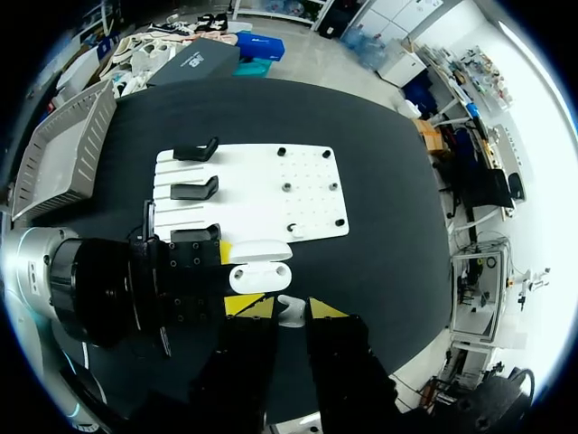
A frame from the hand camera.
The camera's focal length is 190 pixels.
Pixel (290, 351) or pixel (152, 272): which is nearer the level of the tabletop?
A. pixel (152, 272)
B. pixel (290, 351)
B
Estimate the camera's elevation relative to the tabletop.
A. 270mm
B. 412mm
A
